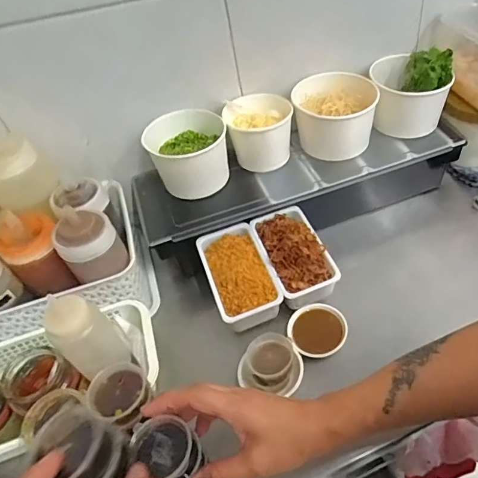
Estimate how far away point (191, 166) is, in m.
0.544
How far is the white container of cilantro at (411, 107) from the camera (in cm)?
65.2
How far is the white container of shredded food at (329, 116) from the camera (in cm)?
63.9
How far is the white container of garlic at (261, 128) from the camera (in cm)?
61.1
